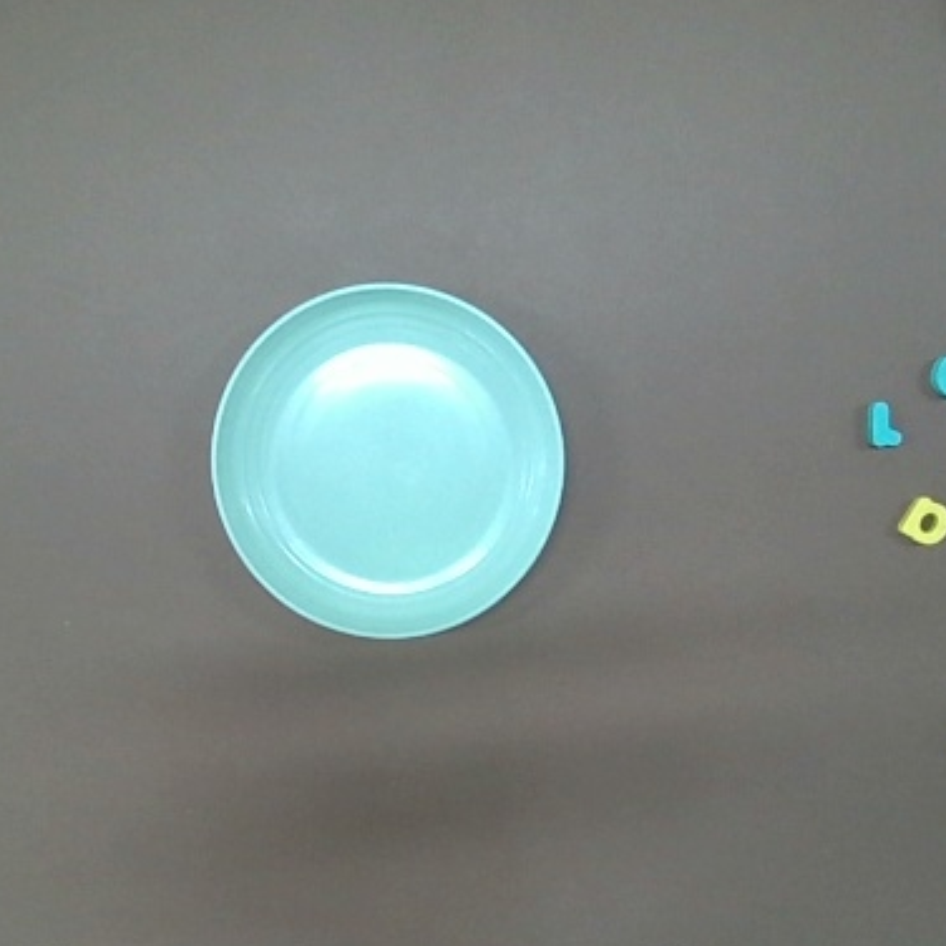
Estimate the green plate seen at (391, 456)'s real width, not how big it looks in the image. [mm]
around 196 millimeters
